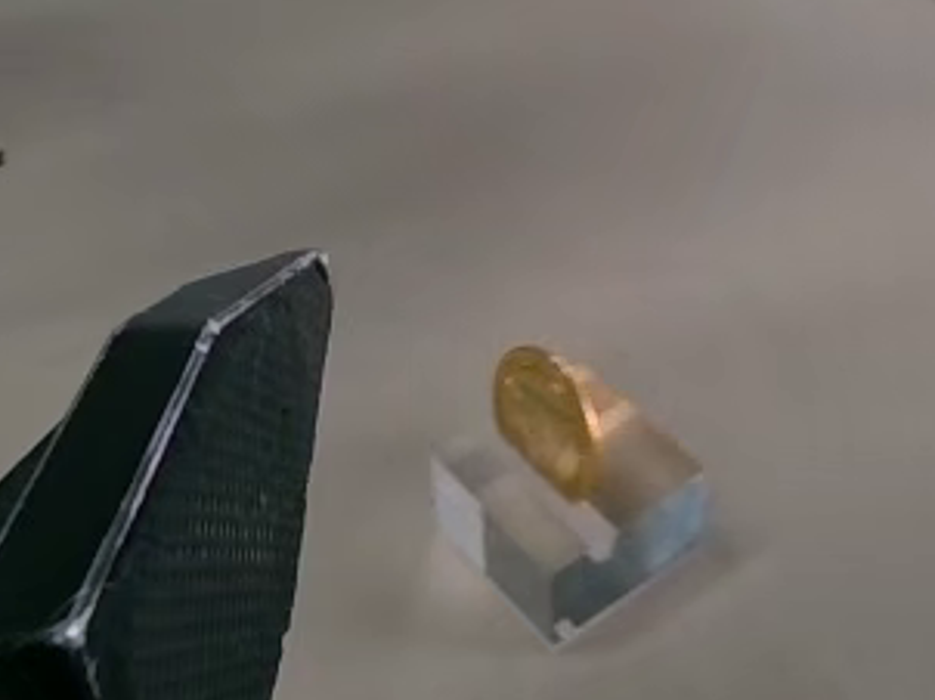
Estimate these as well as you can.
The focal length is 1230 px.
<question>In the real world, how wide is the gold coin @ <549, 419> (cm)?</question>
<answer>1.4 cm</answer>
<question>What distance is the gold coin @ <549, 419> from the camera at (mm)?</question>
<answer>166 mm</answer>
